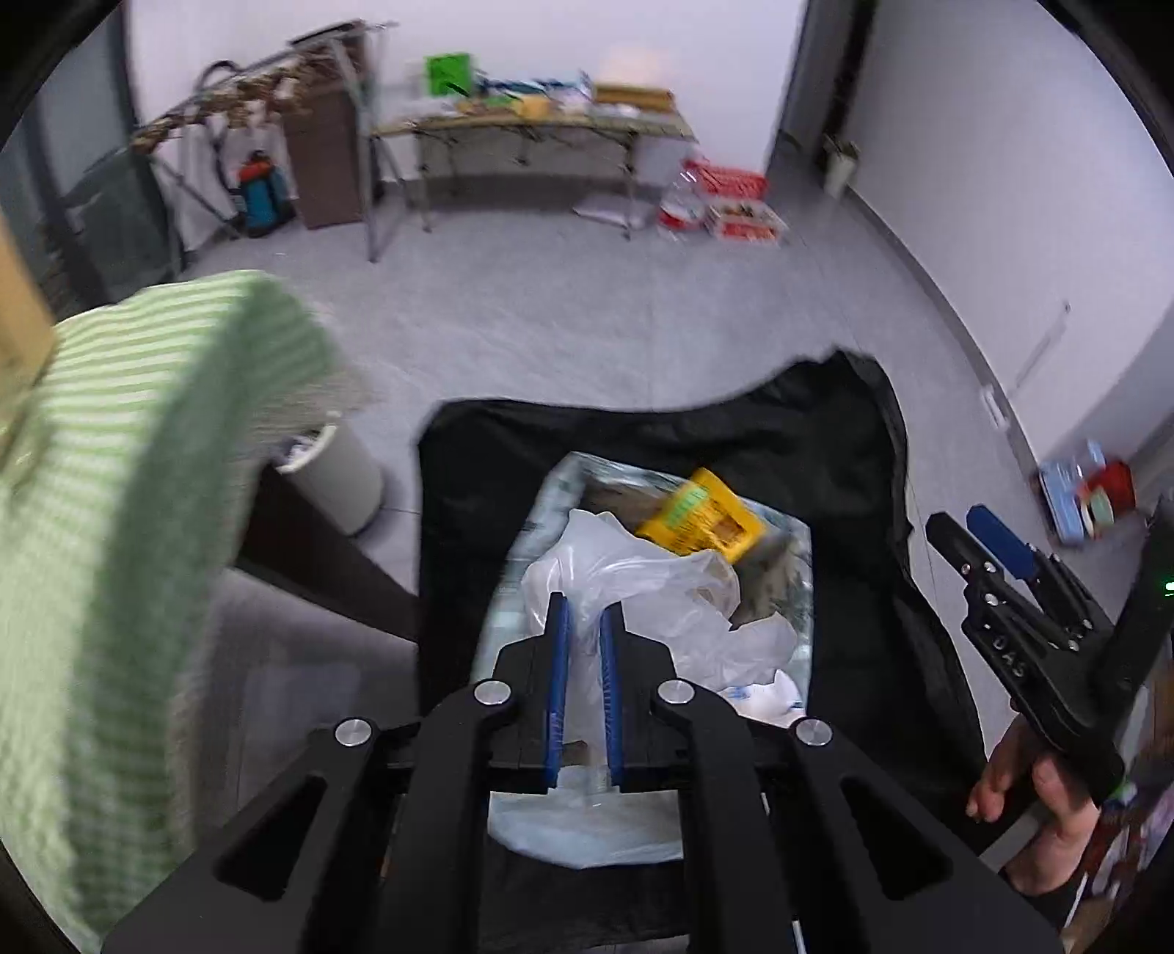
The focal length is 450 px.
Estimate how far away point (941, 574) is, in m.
0.920
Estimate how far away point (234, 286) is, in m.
0.177
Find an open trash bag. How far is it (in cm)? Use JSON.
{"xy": [797, 580], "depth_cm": 30.2}
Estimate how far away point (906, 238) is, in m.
1.804
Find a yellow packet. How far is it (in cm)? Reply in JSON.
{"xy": [701, 518], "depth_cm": 30.6}
